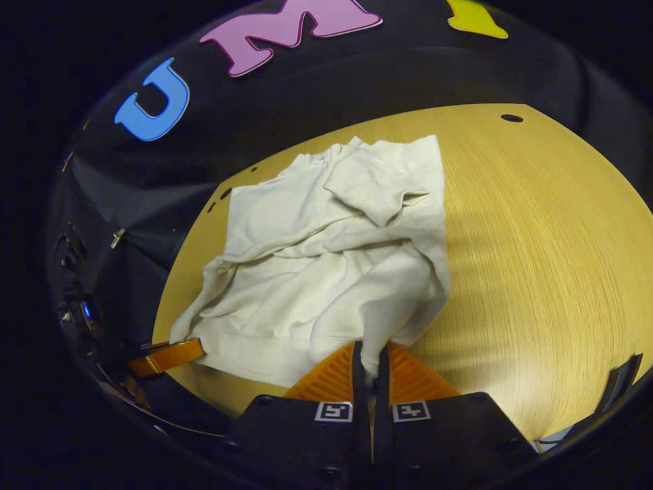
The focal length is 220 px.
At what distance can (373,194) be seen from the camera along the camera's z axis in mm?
235

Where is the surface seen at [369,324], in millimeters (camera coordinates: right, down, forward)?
(28, 63, 140)

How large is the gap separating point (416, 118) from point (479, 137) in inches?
8.36

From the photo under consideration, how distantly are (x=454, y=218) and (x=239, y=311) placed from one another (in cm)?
28.8

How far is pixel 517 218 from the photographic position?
16.9 cm

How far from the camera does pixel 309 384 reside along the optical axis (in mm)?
87

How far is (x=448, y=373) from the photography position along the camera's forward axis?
12.1 centimetres

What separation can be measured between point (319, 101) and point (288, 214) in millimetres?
404

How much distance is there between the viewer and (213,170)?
72.0 centimetres

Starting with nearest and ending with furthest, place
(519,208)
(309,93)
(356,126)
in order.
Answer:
(519,208)
(309,93)
(356,126)

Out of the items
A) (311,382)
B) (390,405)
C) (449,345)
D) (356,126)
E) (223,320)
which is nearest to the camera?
(390,405)

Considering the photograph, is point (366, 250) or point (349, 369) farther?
point (366, 250)

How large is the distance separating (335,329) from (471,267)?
0.137 meters

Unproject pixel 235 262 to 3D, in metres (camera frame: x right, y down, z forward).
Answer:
(-0.131, 0.027, 0.291)

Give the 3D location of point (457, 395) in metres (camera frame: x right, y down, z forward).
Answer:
(0.053, 0.076, 0.060)

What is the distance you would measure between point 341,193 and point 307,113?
1.463 ft

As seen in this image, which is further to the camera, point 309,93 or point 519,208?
point 309,93

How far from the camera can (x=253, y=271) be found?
28.9cm

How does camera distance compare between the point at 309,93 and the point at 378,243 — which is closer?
the point at 378,243

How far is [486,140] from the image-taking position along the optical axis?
26.6cm

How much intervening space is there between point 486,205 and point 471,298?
130 mm

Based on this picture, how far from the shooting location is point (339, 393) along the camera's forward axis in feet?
0.255

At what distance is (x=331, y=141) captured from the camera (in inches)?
20.61
